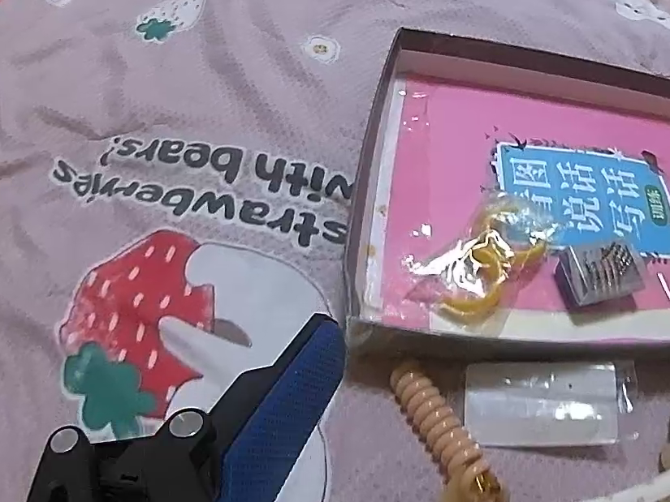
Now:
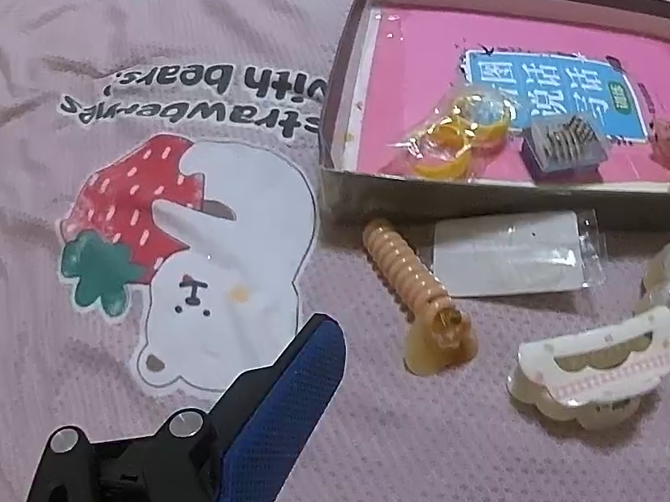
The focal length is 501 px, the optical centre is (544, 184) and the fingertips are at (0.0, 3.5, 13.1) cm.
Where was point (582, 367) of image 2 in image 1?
out of view
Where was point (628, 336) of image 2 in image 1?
[659, 496]
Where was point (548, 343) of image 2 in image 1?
out of view
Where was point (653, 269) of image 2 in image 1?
out of view
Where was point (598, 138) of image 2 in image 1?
[635, 261]
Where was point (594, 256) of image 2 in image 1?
[629, 411]
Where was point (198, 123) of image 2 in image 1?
[205, 219]
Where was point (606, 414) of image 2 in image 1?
out of view
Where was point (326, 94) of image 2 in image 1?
[350, 198]
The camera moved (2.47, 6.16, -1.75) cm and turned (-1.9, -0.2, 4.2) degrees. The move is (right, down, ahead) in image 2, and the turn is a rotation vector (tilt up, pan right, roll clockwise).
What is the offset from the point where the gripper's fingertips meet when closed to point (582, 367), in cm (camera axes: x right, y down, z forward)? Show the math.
In image 1: out of view, so can't triangulate
Estimated depth ≈ 19.5 cm
Right of the camera ≈ 1.6 cm
Down from the camera ≈ 7.5 cm
From the fingertips = (right, down, depth) - fingertips = (1.6, 7.5, 19.5) - (0.0, 3.5, 13.1) = (1.6, 4.0, 6.4) cm
Between the fingers? no
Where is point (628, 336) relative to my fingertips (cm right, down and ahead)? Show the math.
In image 1: (659, 496)
Lens distortion: too large to triangulate
Estimated depth ≈ 20.7 cm
Right of the camera ≈ 3.6 cm
Down from the camera ≈ 6.5 cm
From the fingertips = (right, down, depth) - fingertips = (3.6, 6.5, 20.7) - (0.0, 3.5, 13.1) = (3.6, 3.0, 7.6) cm
Between the fingers? no
